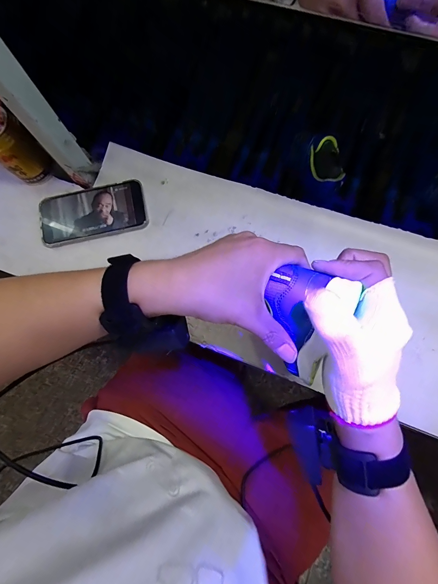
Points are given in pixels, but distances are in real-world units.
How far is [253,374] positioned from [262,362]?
0.718 metres

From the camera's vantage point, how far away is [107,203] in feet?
1.392

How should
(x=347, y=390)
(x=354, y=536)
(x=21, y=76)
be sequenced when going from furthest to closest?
(x=21, y=76)
(x=354, y=536)
(x=347, y=390)

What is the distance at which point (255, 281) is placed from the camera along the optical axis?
0.236 metres

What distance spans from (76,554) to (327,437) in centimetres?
21.9

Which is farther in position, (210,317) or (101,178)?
(101,178)

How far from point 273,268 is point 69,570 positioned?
0.257 m

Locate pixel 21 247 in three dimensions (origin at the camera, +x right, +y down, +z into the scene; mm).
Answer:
(-314, -71, 438)

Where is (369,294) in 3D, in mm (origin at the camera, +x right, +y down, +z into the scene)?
(118, 2, 216)

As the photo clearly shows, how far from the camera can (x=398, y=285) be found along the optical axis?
383 mm

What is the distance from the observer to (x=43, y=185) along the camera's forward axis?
45.6 centimetres

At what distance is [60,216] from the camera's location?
42.2 cm

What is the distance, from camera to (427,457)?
96.2 cm

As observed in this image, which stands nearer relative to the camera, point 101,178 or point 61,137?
point 61,137

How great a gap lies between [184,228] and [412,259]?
334 mm

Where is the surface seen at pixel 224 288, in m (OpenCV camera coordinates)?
(0.005, -0.003, 0.234)

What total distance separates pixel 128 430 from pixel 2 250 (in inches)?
13.57

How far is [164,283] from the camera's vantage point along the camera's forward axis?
0.742 feet

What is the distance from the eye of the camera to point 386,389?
0.715 ft

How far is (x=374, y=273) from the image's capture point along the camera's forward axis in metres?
0.217

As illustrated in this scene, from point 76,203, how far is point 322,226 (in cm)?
37.8

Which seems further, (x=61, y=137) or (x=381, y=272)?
(x=61, y=137)

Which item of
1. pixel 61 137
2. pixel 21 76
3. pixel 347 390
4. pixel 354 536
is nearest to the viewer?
pixel 347 390
